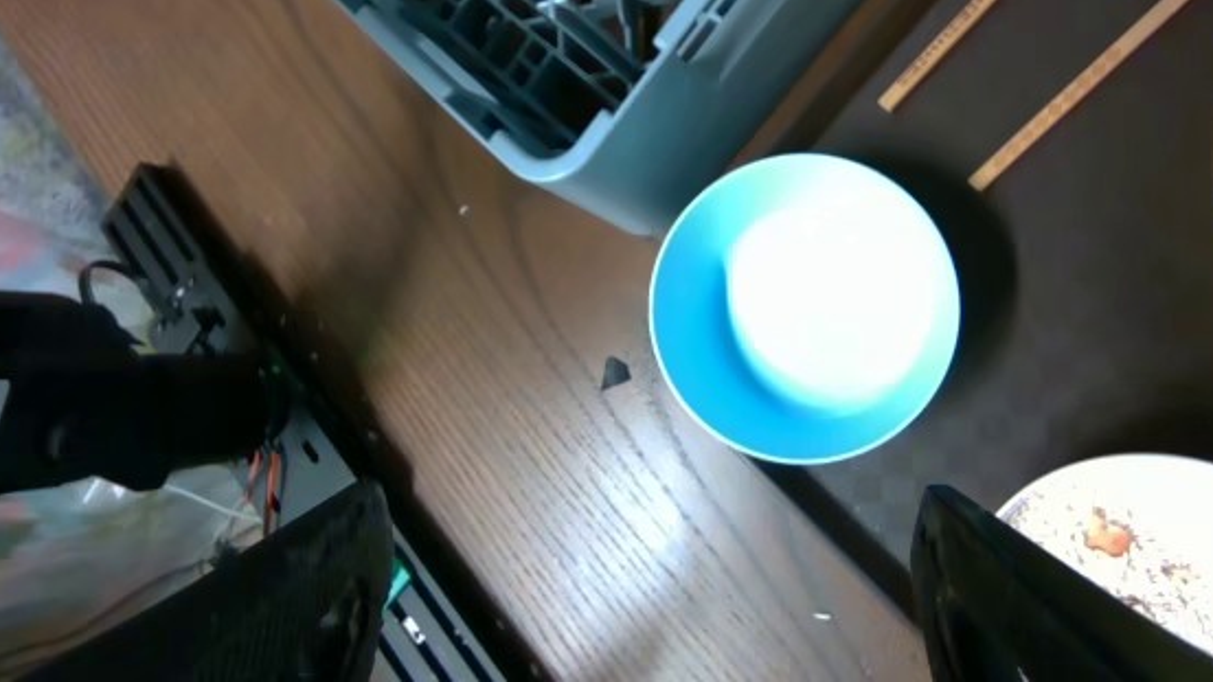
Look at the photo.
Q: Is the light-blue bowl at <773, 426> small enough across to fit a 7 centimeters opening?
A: no
